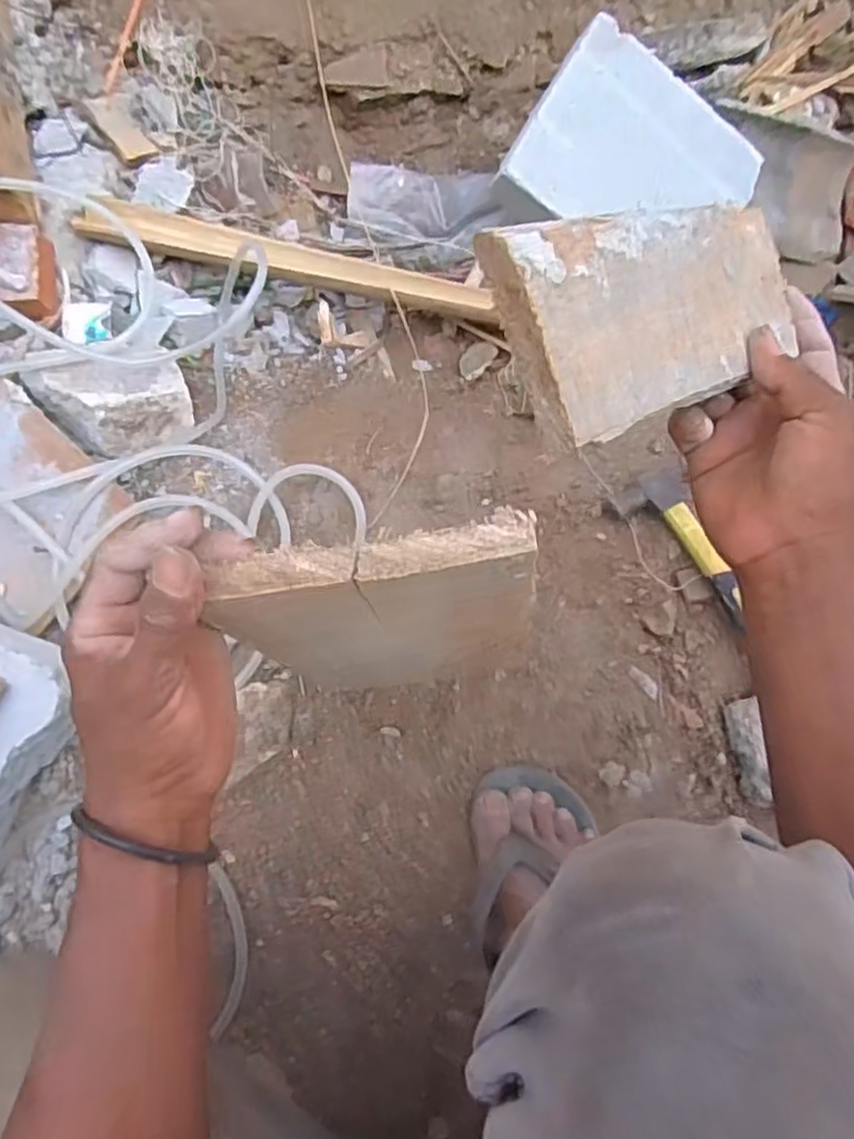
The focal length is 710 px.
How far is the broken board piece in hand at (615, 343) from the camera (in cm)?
32.5
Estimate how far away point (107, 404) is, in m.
0.651
